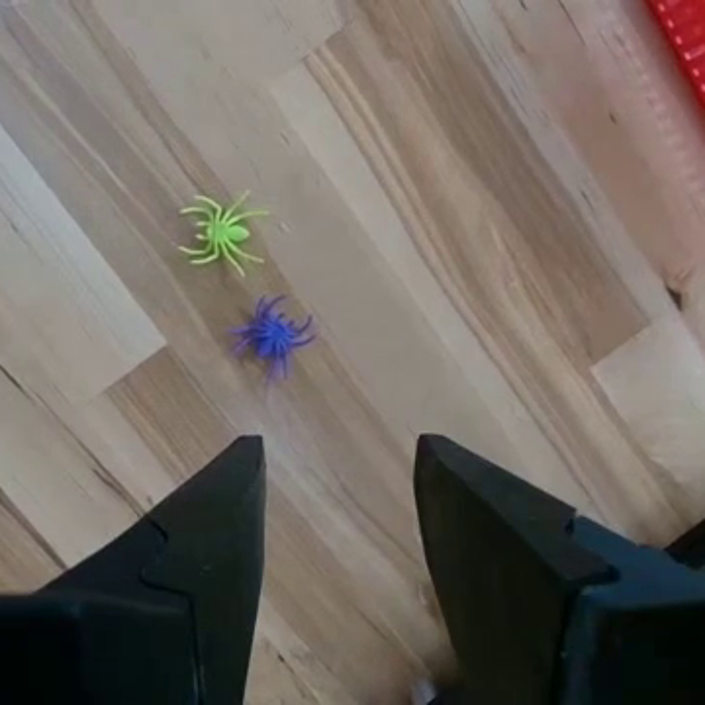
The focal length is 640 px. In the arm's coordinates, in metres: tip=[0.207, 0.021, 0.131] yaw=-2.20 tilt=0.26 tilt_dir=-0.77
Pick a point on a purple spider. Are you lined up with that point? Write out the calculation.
Purple spider: at (271, 331)
Spot straight below the gripper: (301, 361)
Gap right in the picture ≈ -0.012 m
Gap up in the picture ≈ 0.012 m
Picture right, in the arm's axes = (cos(yaw), sin(yaw)) = (cos(-2.20), sin(-2.20)) = (-0.589, -0.808)
Picture up, in the arm's axes = (-sin(yaw), cos(yaw)) = (0.808, -0.589)
Move = gap right × picture right + gap up × picture up = -0.012 × (-0.589, -0.808) + 0.012 × (0.808, -0.589) = (0.017, 0.003) m
Target = tip + move = (0.207, 0.021) + (0.017, 0.003) = (0.224, 0.024) m
Length of the move = √(0.017² + 0.003²) = 0.017 m
Lined up (within 0.02 m)? 0.017 < 0.02, so yes
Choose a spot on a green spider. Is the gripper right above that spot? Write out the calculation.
Green spider: at (224, 234)
Spot straight below the gripper: (301, 361)
Gap right in the picture ≈ -0.031 m
Gap up in the picture ≈ 0.049 m
Picture right, in the arm's axes = (cos(yaw), sin(yaw)) = (cos(-2.20), sin(-2.20)) = (-0.589, -0.808)
Picture up, in the arm's axes = (-sin(yaw), cos(yaw)) = (0.808, -0.589)
Move = gap right × picture right + gap up × picture up = -0.031 × (-0.589, -0.808) + 0.049 × (0.808, -0.589) = (0.058, -0.004) m
Target = tip + move = (0.207, 0.021) + (0.058, -0.004) = (0.265, 0.017) m
Length of the move = √(0.058² + (-0.004)²) = 0.058 m
Lined up (within 0.02 m)? 0.058 ≥ 0.02, so no
